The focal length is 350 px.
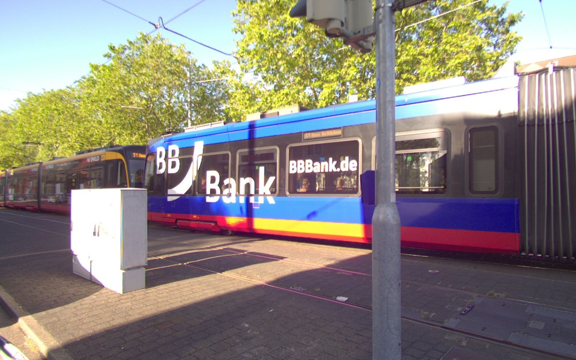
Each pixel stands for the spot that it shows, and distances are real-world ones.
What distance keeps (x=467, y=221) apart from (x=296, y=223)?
3.78 meters

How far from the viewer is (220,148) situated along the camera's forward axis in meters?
10.4

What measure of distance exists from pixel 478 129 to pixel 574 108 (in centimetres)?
135

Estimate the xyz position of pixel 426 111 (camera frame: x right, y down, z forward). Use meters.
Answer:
(2.67, -1.28, 6.68)

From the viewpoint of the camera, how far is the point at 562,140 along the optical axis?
5.53 meters

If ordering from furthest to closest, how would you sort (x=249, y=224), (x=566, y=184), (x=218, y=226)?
(x=218, y=226) → (x=249, y=224) → (x=566, y=184)

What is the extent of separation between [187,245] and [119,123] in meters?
21.3

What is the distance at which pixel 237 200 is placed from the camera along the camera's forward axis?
969 cm

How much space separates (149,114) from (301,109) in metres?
24.0

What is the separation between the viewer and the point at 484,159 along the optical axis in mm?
6044

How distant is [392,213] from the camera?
23.0ft

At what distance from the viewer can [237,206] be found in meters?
9.70

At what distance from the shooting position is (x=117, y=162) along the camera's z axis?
15005mm

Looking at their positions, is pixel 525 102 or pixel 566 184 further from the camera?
pixel 525 102

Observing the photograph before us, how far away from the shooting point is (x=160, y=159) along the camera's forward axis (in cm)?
1271

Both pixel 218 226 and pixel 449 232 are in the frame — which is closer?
pixel 449 232

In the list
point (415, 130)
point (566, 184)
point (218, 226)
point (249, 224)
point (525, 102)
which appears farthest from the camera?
point (218, 226)

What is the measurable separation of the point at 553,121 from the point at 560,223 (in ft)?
5.27

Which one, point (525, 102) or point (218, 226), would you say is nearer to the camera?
point (525, 102)

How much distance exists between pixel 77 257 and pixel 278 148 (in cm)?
508

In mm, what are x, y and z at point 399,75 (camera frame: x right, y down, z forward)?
(607, -551, 1895)

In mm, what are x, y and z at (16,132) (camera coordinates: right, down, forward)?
(-45884, -7860, 59573)

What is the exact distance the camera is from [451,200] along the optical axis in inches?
249
